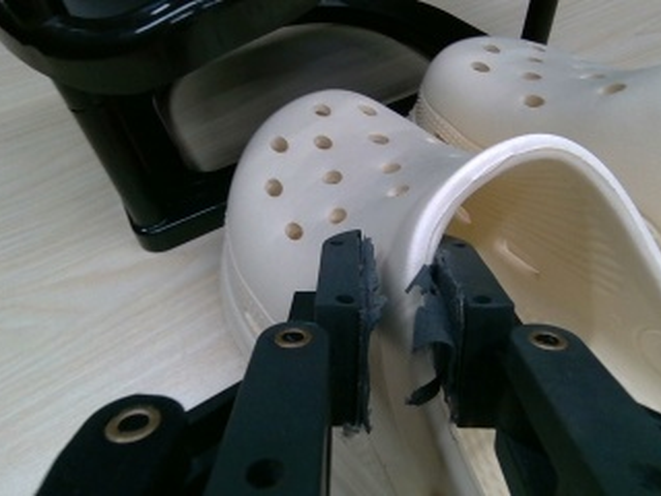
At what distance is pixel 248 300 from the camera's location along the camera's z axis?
0.492ft

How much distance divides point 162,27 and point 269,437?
0.470 feet

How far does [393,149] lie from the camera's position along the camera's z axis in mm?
157

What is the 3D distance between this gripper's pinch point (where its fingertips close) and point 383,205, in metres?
0.022

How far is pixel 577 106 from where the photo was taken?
0.148m

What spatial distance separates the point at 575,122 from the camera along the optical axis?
142 mm

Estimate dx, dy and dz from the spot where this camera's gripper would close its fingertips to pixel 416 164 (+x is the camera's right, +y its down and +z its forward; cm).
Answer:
(1.1, -3.4, 2.8)

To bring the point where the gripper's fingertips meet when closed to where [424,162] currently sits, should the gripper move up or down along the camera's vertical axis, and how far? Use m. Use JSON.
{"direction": "up", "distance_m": 0.034}

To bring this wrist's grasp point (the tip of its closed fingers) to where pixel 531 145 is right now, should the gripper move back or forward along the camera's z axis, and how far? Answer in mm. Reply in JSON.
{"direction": "back", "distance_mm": 24}

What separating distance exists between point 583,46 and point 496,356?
1.120ft

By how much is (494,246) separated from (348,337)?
0.358 ft

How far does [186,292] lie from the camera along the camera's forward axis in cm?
21.1

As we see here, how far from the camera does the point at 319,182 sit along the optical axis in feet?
0.501

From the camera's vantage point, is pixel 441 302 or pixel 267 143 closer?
pixel 441 302

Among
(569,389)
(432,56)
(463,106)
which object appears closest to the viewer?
(569,389)

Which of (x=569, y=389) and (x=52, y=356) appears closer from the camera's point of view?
(x=569, y=389)

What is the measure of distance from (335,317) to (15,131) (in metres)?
0.326

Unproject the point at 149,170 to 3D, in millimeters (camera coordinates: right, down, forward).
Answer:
(-81, -35, 208)

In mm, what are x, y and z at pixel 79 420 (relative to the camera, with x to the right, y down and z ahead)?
(-96, 66, 177)

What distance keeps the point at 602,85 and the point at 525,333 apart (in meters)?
0.121

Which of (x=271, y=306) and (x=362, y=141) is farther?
(x=362, y=141)

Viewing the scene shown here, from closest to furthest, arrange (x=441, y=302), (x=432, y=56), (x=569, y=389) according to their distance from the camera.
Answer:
1. (x=569, y=389)
2. (x=441, y=302)
3. (x=432, y=56)

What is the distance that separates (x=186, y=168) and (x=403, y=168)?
0.154 m

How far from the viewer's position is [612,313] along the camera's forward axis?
11.6 centimetres

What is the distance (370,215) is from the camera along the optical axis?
0.403 feet

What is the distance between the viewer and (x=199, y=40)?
0.156 meters

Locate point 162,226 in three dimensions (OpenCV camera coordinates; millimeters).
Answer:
(-81, -10, 221)
